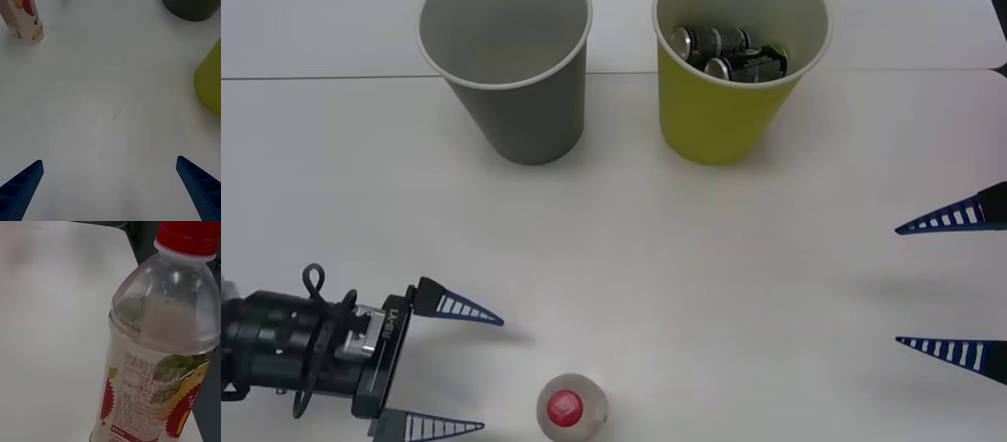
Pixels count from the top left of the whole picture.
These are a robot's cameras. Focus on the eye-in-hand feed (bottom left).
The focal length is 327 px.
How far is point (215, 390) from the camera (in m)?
1.616
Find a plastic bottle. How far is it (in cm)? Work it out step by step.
Position in the image: (157, 353)
Endpoints: (111, 335), (212, 355)
Size in the image = √((212 - 111)² + (355 - 335)²) = 103 px
Actual size ≈ 5.9 cm
Distance from the camera = focal length · actual size / size in the image = 327 · 5.9 / 103 = 18.7 cm
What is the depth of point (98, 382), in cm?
35.6
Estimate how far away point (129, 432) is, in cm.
22.0
